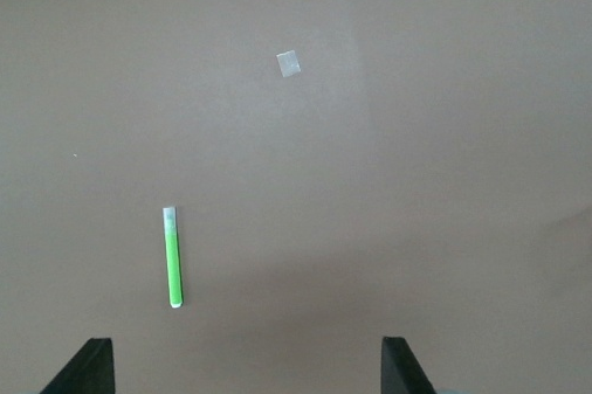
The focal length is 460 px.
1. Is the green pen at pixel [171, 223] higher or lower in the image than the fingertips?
Higher.
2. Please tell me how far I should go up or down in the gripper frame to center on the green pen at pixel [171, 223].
Down 3.8 cm.
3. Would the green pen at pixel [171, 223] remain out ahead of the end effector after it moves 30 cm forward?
Yep.
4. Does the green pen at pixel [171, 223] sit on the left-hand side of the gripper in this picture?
Yep.
